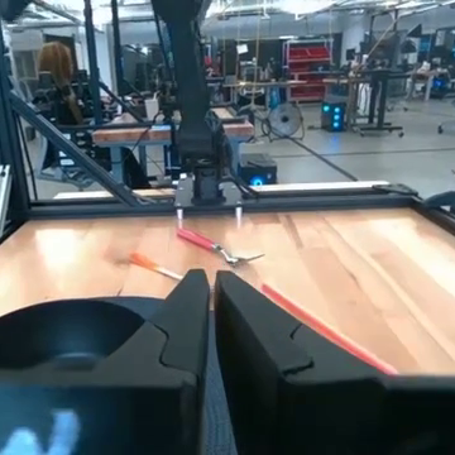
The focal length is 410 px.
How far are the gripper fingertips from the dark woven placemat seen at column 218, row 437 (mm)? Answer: about 237 mm
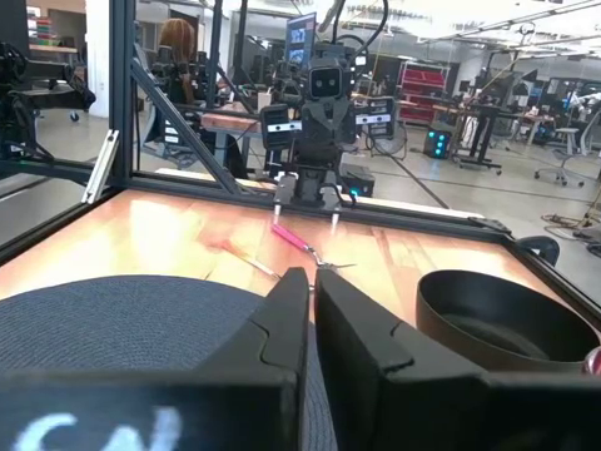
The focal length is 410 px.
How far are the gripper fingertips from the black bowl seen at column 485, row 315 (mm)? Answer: about 450 mm
